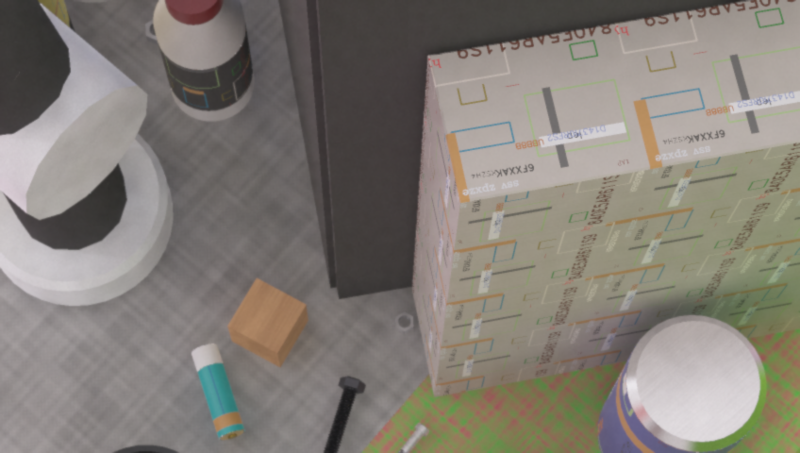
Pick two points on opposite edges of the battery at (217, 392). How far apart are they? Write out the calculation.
True span ≈ 5.2 cm
Edges: (202, 345), (233, 438)
Span in pixels = sqrt((233 - 202)^2 + (438 - 345)^2) = 98 px
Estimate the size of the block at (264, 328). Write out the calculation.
True span ≈ 3.6 cm
Edges: (251, 351), (285, 293)
Span in pixels = sqrt((285 - 251)^2 + (351 - 293)^2) = 67 px
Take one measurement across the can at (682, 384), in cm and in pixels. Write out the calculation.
True span ≈ 7.2 cm
Edges: (615, 384), (765, 384)
Span in pixels = 765 - 615 = 150 px
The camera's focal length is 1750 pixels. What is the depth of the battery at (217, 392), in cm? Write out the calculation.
Distance = focal length * true span / span in pixels = 1750 * 5.2 / 98 = 92.9 cm
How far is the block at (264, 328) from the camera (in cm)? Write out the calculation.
Distance = focal length * true span / span in pixels = 1750 * 3.6 / 67 = 94.0 cm
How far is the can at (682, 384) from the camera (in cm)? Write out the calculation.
Distance = focal length * true span / span in pixels = 1750 * 7.2 / 150 = 84.0 cm
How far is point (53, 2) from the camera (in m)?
0.914
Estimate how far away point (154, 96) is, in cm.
99.3
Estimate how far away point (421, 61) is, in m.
0.678
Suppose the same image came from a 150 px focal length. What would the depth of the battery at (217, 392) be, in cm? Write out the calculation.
Distance = focal length * true span / span in pixels = 150 * 5.2 / 98 = 8.0 cm
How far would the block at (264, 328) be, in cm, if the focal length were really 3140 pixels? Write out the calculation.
Distance = focal length * true span / span in pixels = 3140 * 3.6 / 67 = 168.7 cm
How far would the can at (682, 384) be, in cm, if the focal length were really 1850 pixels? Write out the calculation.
Distance = focal length * true span / span in pixels = 1850 * 7.2 / 150 = 88.8 cm
